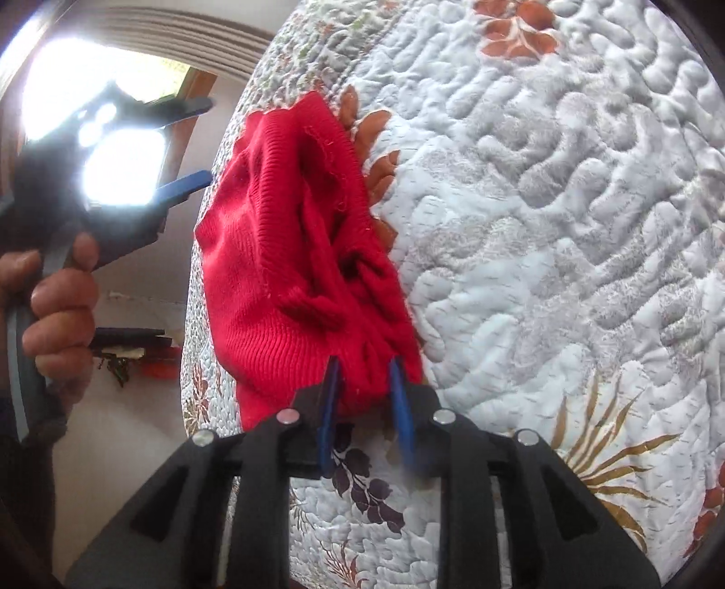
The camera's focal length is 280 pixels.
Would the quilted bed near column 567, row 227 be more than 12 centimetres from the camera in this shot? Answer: no
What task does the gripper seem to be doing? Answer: Handling or folding a garment
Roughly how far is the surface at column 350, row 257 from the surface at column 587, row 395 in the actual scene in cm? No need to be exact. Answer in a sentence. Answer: The surface at column 350, row 257 and the surface at column 587, row 395 are 11 centimetres apart.
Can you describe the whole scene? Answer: A piece of red ribbed knit fabric lies bunched up on a pale quilted cover with a leaf pattern, and a dark gripper with blue-edged fingers reaches toward it from the bottom. On the left, a person's hand holds another similar gripper. Bright light comes through a window behind that hand.
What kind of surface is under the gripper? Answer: It is a pale quilted cover, probably on a bed, printed with leaves in brown, orange and dark purple.
